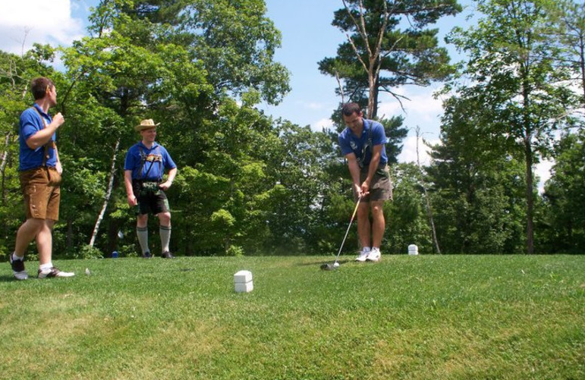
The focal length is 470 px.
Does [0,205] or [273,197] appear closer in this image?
[0,205]

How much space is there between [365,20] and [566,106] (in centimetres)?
1379

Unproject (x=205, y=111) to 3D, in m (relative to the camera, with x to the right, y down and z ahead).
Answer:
(-5.80, -5.19, 31.47)

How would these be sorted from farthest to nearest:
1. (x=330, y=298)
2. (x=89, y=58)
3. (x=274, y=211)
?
(x=274, y=211), (x=89, y=58), (x=330, y=298)

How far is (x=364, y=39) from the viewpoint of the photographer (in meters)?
30.8

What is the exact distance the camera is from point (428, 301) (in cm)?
384

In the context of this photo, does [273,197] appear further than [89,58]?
Yes

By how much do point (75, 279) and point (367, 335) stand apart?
415 centimetres

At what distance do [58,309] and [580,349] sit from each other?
4318mm

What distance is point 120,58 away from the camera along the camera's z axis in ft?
72.6

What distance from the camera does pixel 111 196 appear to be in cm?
2610

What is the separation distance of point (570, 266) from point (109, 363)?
5.23m

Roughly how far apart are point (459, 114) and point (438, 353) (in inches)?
1088

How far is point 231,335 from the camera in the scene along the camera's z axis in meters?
3.71

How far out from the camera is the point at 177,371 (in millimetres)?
3359

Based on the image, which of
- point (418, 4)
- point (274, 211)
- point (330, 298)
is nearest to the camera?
point (330, 298)

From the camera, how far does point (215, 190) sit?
29.7 metres

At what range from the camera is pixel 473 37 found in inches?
1083

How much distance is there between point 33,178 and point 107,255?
26737mm

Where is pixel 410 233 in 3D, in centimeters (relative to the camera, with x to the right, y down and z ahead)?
(1044, 384, 4190)

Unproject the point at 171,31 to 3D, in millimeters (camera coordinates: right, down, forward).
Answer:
(-7697, -10117, 30241)

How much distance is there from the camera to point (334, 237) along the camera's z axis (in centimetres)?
4035

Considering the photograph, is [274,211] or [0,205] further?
[274,211]
